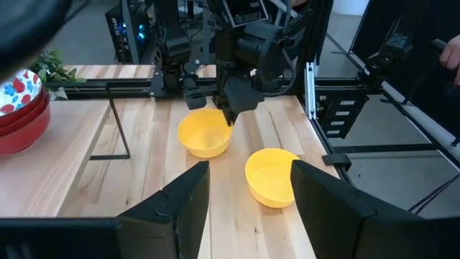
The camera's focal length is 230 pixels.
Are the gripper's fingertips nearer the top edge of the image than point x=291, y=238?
yes
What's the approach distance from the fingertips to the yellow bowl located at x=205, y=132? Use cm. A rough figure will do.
approx. 42 cm
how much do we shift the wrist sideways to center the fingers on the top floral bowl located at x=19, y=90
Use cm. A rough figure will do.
29 cm left
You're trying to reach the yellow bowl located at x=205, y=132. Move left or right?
left
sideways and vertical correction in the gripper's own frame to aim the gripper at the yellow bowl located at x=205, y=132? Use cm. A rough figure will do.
7 cm left, 13 cm down
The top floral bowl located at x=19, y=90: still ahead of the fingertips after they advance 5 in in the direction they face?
yes
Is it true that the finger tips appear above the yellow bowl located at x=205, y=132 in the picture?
no
